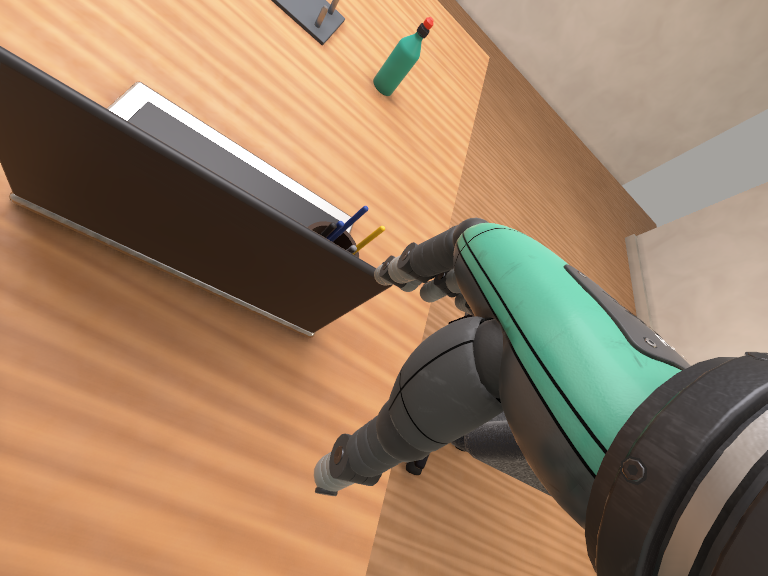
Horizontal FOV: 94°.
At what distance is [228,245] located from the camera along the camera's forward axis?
45.2cm

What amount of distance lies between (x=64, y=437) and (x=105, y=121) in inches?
14.62

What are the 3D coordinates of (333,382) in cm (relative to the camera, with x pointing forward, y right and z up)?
(65.0, -9.2, -17.2)

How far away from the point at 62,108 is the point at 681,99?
529.0 cm

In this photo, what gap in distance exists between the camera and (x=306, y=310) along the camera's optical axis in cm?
56.1

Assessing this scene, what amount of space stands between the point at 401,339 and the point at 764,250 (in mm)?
3845

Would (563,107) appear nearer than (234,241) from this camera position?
No

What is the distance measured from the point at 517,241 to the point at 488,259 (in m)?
0.012

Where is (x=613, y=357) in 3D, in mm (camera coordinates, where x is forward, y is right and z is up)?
(74, 48, -14)

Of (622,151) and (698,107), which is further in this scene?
(622,151)

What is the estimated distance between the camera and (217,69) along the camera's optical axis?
2.446 feet

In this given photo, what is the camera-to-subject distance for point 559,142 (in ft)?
13.039

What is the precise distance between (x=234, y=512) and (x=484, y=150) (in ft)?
9.756

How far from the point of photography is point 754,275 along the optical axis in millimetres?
2931

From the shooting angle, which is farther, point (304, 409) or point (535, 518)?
point (535, 518)

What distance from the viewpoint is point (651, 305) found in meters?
3.488

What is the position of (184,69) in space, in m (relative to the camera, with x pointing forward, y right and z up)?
(0.700, -0.392, 0.429)

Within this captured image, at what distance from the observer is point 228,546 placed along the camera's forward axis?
1.580 ft

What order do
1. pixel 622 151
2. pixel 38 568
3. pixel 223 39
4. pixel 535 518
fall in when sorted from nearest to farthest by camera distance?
pixel 38 568 → pixel 223 39 → pixel 535 518 → pixel 622 151

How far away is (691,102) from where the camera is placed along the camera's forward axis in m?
3.830

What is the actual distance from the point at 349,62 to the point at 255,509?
3.573 feet

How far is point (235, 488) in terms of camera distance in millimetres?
509

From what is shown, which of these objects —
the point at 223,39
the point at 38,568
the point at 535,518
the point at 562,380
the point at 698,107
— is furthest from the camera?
the point at 698,107
